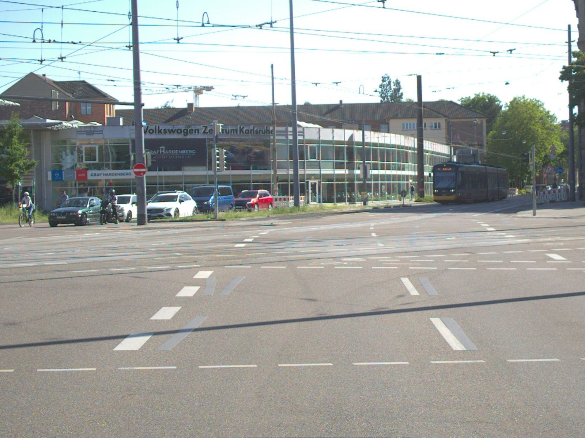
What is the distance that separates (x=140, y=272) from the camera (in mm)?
22445

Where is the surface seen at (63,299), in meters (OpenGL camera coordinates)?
(-3.26, -1.14, -17.94)

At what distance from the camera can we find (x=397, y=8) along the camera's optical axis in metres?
28.4

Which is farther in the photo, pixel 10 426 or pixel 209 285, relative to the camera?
pixel 209 285

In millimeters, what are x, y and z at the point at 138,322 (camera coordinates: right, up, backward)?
(-1838, -1227, -14958)

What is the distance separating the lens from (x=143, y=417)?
863cm

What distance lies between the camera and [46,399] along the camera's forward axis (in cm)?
937

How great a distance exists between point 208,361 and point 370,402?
270 centimetres

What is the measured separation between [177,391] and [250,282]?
412 inches

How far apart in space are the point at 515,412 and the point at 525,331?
546 cm

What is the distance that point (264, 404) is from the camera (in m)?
9.05

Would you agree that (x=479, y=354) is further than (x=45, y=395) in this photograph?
Yes

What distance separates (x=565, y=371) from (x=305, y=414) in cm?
313

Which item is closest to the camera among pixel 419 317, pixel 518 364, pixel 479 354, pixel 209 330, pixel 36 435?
pixel 36 435

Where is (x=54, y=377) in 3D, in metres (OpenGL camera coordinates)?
(-2.00, -1.33, -10.57)

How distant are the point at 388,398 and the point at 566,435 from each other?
1.74 m

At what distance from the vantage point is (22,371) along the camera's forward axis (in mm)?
11096

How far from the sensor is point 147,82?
55021 mm

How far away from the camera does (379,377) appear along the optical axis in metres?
10.4

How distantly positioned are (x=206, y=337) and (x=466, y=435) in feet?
19.1

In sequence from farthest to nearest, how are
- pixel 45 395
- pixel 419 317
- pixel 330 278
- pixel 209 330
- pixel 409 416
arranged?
pixel 330 278 → pixel 419 317 → pixel 209 330 → pixel 45 395 → pixel 409 416

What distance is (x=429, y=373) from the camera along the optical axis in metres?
10.9
